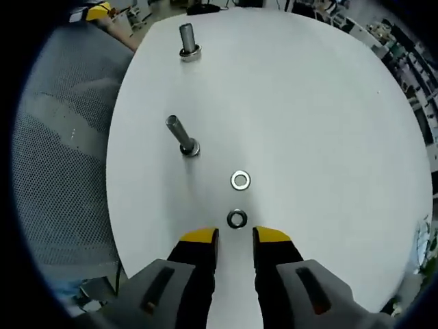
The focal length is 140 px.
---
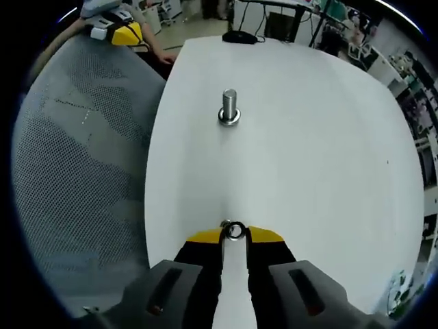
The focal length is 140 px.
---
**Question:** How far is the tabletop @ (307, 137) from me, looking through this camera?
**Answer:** 23.8 cm

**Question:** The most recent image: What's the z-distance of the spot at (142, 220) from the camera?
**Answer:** 22.0 cm

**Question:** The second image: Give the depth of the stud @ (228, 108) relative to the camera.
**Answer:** 20.3 cm

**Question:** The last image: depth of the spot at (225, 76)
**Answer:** 28.5 cm

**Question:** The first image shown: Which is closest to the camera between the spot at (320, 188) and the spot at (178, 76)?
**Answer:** the spot at (320, 188)

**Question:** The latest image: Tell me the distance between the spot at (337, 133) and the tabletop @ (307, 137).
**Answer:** 9.1 cm

